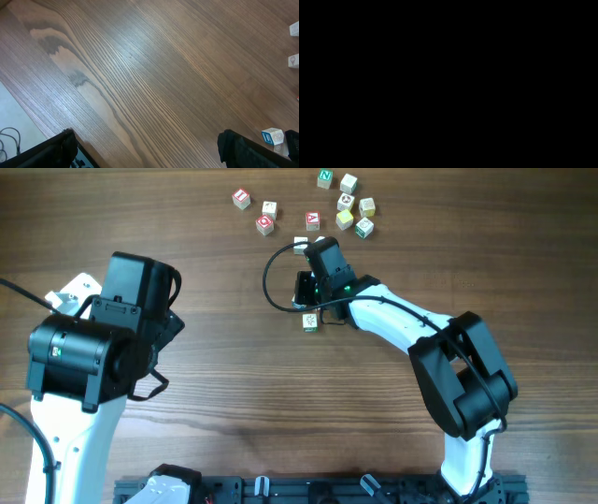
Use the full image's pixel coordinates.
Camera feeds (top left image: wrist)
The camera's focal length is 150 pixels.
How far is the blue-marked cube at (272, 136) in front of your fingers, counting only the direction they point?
19.6 centimeters

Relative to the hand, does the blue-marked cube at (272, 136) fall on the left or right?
right

